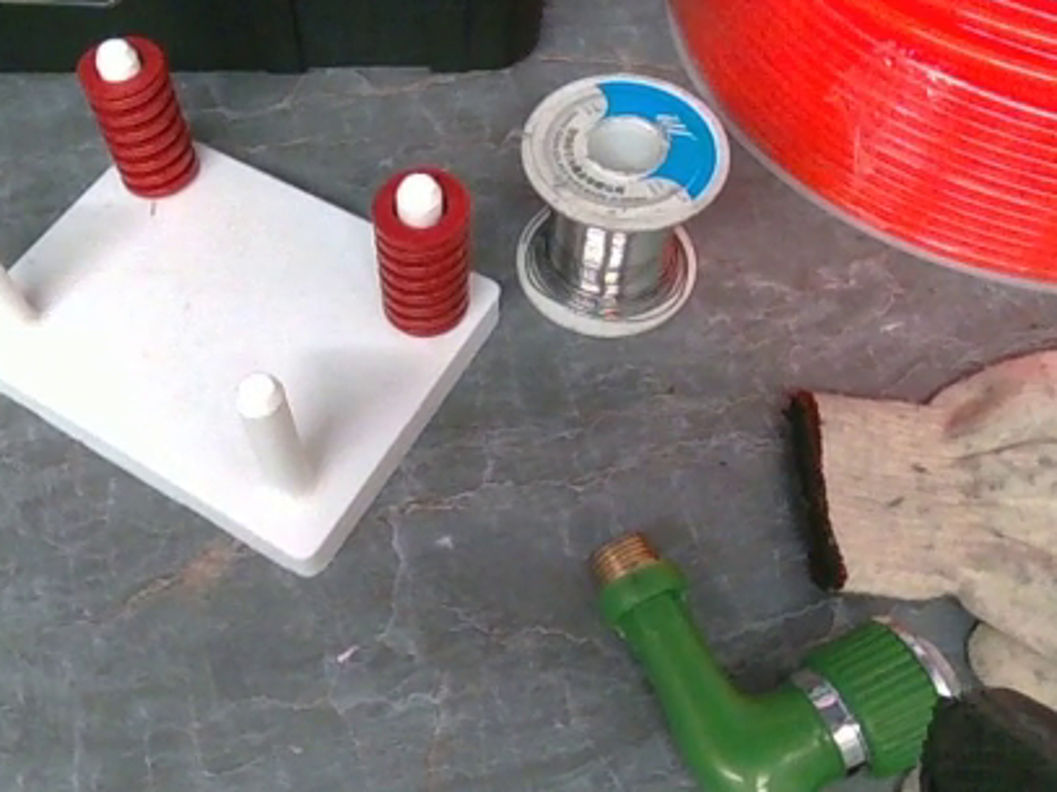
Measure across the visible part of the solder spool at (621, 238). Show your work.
Actual size ≈ 8.7 cm
Endpoints: (617, 337), (629, 75)
Size in pixels = √((629 - 617)² + (337 - 75)²) = 262 px
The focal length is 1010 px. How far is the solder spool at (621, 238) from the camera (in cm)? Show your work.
Depth = focal length × actual size / size in pixels = 1010 × 8.7 / 262 = 33.5 cm
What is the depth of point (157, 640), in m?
0.310
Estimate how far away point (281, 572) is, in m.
0.319
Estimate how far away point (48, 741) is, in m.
0.296
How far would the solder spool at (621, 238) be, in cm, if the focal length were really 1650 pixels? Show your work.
Depth = focal length × actual size / size in pixels = 1650 × 8.7 / 262 = 54.8 cm
